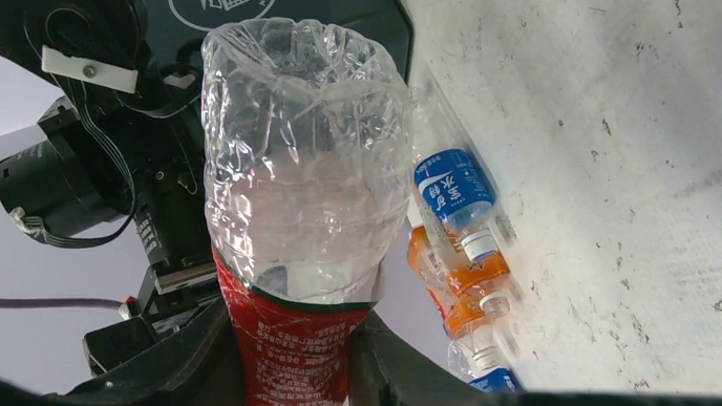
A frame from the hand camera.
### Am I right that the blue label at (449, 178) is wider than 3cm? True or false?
true

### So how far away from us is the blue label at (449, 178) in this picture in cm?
roughly 46.6cm

